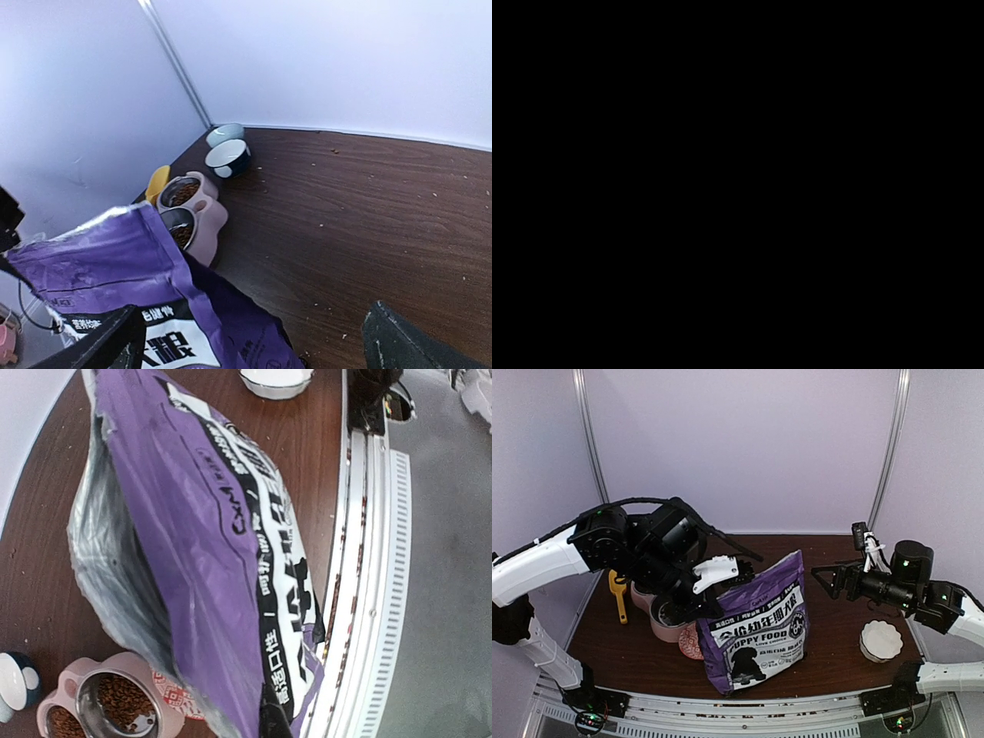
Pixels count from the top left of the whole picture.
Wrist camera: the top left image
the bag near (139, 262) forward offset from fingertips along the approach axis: 1.5 inches
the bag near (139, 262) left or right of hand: left
